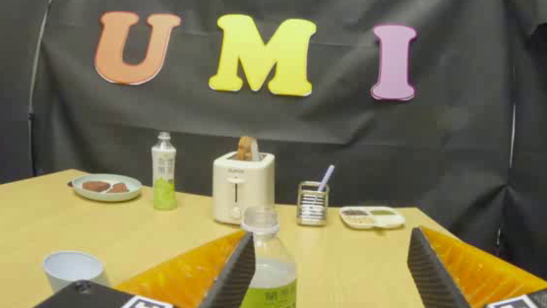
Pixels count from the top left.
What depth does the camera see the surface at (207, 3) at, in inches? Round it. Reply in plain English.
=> Measured from the camera, the surface at (207, 3) is 38 inches away.
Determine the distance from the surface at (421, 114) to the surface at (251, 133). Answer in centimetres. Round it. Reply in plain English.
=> The Euclidean distance from the surface at (421, 114) to the surface at (251, 133) measures 56 centimetres.
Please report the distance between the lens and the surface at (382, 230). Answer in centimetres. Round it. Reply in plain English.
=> The estimated depth of the surface at (382, 230) from the camera is 68 centimetres.
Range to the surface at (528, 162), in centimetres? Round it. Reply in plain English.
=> The surface at (528, 162) sits 76 centimetres from the camera.
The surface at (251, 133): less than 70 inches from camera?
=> yes
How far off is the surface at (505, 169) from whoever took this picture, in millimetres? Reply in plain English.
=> The distance between the lens and the surface at (505, 169) is 866 millimetres.
